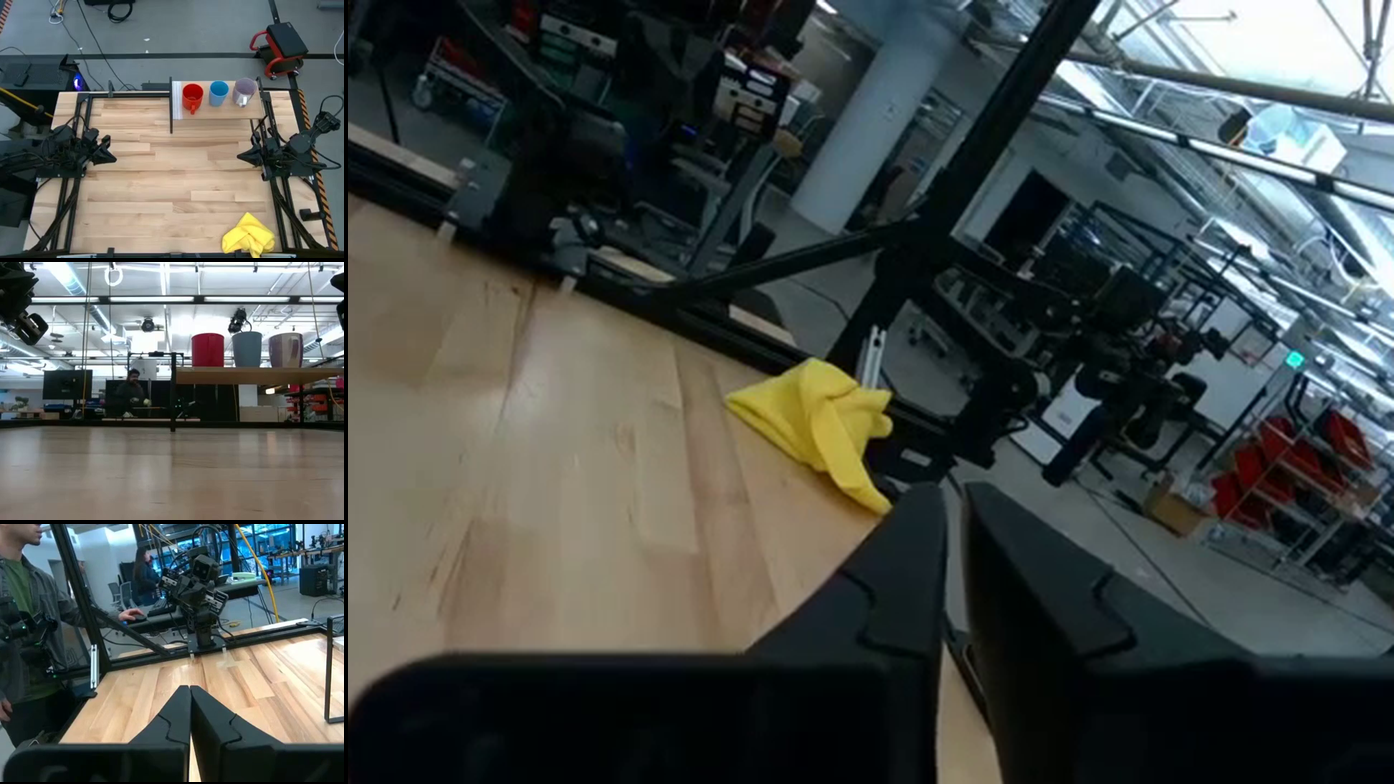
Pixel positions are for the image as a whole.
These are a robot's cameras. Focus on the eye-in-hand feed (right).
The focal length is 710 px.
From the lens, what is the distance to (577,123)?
2.063 feet

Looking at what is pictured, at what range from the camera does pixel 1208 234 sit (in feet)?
16.012

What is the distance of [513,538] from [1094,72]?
5.302m

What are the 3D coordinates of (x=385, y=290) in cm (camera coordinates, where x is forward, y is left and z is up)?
(51.7, 34.7, 7.3)

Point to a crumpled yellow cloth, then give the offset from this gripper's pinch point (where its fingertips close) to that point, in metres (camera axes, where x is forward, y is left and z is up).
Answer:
[820, 421], offset (0.557, 0.062, -0.007)

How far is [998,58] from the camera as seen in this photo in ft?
16.694

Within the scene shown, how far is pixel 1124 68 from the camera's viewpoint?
4.734m

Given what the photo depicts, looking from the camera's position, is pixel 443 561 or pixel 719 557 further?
pixel 719 557

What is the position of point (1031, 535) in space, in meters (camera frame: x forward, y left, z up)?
(0.084, -0.019, -0.017)

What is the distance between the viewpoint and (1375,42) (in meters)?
3.374

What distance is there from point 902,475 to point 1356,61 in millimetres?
4148

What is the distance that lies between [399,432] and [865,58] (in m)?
5.271

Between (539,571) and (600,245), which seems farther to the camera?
(600,245)

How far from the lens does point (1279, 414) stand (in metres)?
4.793

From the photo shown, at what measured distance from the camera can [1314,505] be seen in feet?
15.752

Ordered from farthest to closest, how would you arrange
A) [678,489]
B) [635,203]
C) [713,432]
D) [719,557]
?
[635,203]
[713,432]
[678,489]
[719,557]

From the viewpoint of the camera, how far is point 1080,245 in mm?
4933

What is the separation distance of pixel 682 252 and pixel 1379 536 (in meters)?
4.928
